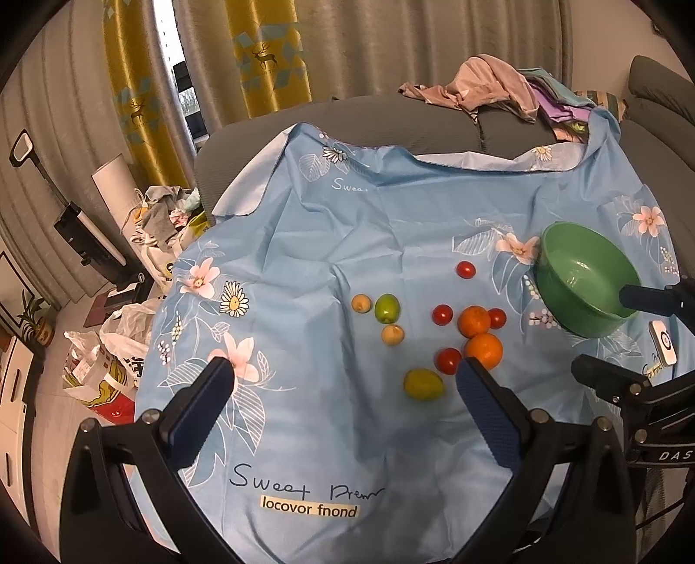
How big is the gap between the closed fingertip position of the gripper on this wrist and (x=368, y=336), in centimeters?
21.2

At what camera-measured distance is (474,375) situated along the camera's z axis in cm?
9.1

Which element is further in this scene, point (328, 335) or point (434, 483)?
point (328, 335)

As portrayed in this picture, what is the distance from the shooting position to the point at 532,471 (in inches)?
1.62

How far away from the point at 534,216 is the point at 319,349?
1.584 feet

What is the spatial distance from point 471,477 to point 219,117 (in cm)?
112.3

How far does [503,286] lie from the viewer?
1.153 ft

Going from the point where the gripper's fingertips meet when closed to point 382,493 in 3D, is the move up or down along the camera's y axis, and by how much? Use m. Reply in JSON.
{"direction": "down", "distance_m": 0.158}

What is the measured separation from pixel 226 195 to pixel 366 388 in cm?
54.3

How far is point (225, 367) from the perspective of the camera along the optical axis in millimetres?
98

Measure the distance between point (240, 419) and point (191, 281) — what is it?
29.2 cm

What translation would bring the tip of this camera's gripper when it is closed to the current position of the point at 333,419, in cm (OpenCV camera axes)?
(-1.6, 11.5, 13.5)

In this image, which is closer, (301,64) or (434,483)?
(434,483)

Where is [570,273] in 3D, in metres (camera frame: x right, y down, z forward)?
(0.387, -0.018, 0.342)

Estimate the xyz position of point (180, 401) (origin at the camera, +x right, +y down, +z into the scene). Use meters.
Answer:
(-0.057, 0.040, 0.072)

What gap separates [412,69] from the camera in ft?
2.461

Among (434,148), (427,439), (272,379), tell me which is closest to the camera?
(427,439)

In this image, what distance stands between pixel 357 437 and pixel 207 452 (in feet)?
0.603

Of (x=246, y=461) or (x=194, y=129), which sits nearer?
(x=246, y=461)

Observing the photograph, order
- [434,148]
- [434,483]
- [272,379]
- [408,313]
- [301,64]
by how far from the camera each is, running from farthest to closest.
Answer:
[301,64] → [434,148] → [408,313] → [272,379] → [434,483]

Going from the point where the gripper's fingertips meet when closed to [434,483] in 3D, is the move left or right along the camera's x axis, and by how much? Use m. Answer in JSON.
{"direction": "right", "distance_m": 0.083}

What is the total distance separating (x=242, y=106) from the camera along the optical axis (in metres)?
0.801

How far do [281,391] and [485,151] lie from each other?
723 millimetres

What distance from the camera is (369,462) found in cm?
20.5

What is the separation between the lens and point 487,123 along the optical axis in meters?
0.550

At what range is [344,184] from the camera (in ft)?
1.966

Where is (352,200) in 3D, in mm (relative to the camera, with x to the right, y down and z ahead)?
(8, -181, 555)
